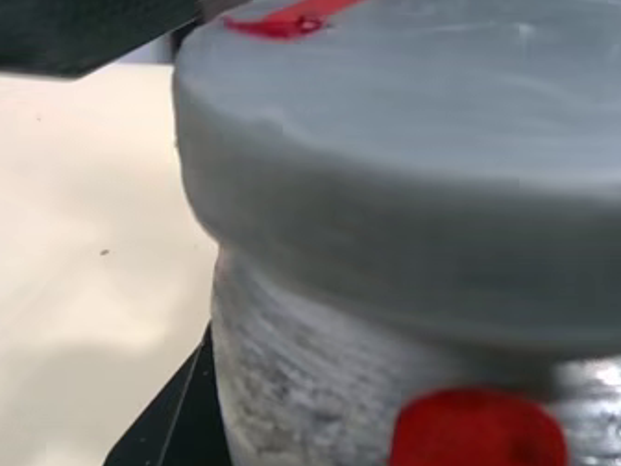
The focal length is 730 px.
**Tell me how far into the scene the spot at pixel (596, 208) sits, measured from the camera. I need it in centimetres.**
5.0cm

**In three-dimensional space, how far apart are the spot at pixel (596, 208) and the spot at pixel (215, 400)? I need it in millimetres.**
42mm

